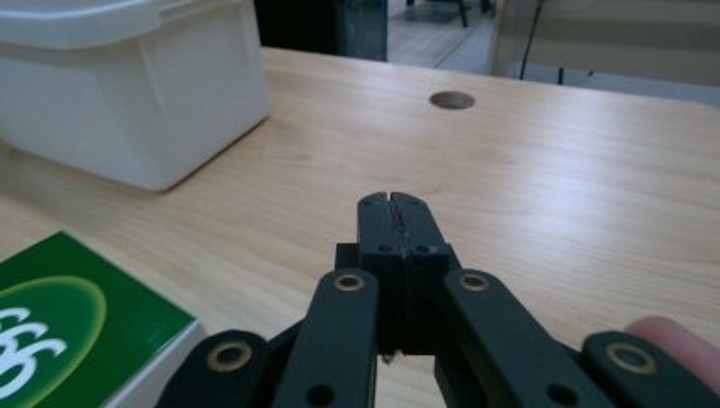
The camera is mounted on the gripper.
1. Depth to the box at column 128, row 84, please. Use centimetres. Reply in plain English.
I'd estimate 23.7cm.
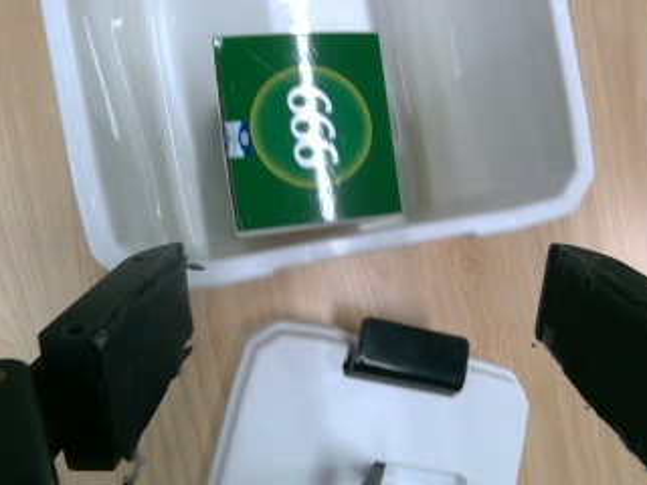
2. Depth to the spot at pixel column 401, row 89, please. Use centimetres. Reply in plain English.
I'd estimate 28.6cm.
